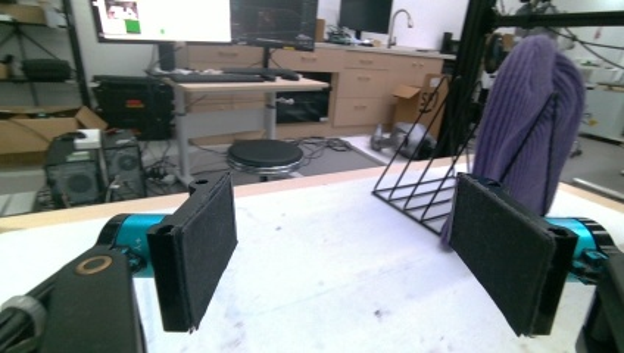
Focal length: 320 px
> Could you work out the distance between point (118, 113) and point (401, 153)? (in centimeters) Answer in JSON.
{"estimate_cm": 221.7}
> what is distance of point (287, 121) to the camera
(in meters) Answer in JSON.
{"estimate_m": 2.934}
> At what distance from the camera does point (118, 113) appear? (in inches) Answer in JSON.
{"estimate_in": 95.2}
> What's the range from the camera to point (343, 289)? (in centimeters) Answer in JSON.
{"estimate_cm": 29.3}
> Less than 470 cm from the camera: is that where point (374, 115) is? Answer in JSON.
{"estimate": true}
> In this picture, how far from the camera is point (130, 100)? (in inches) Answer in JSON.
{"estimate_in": 94.8}
